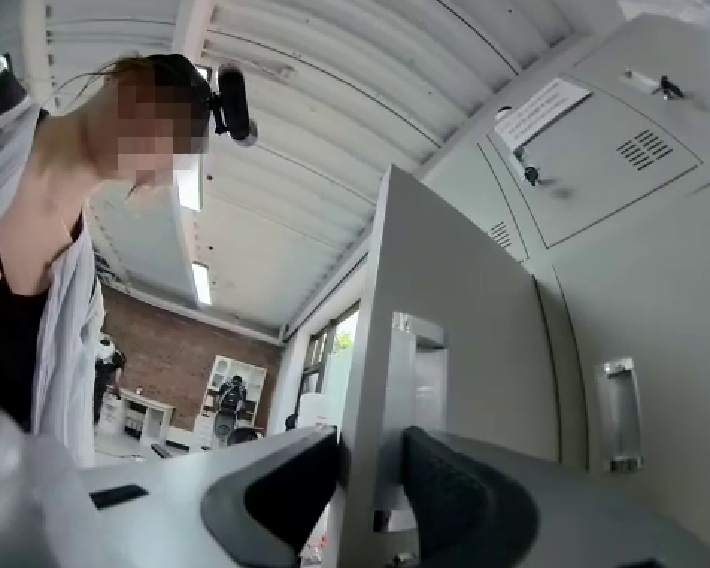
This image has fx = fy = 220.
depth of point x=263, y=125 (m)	1.49
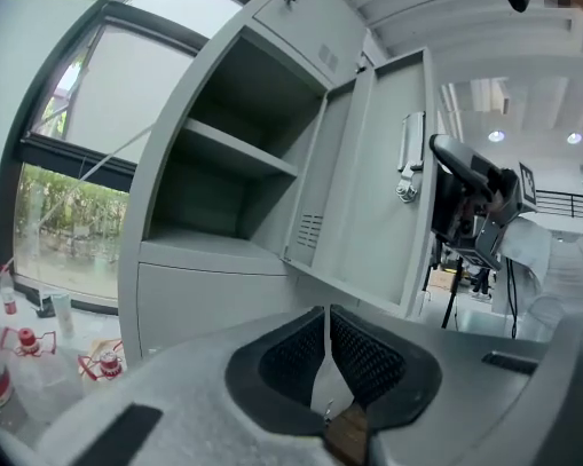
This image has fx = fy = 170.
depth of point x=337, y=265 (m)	0.26
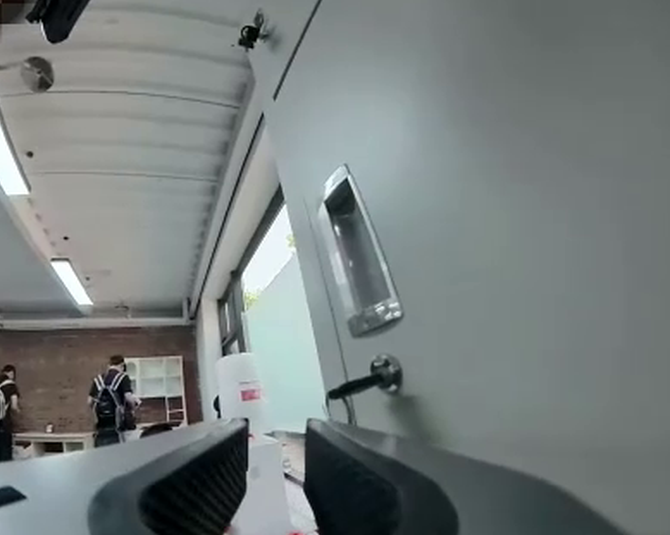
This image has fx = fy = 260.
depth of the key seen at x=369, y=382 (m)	0.13
